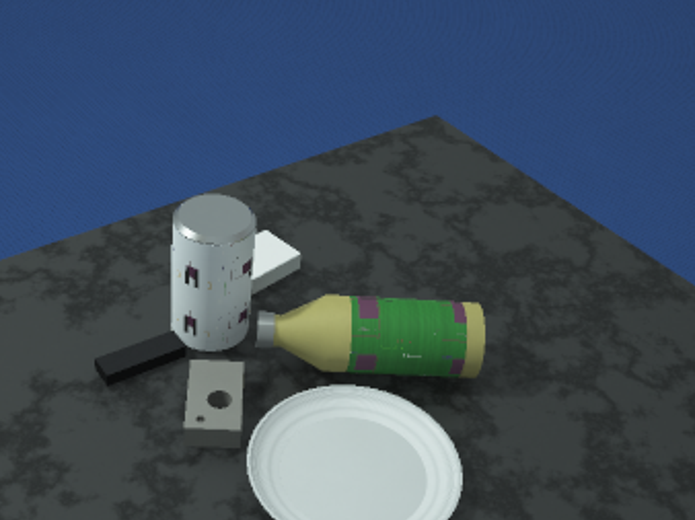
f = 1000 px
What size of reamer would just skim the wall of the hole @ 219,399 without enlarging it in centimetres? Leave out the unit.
1.9

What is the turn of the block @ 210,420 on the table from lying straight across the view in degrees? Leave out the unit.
87

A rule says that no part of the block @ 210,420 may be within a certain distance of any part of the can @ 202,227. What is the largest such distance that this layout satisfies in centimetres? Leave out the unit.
2.7

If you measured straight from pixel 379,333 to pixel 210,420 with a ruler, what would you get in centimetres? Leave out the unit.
15.2

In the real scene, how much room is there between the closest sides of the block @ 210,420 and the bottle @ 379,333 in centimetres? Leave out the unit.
1.7

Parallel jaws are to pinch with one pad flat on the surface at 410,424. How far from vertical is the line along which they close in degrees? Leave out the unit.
23

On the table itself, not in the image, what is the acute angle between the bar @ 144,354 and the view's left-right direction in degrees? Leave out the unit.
36

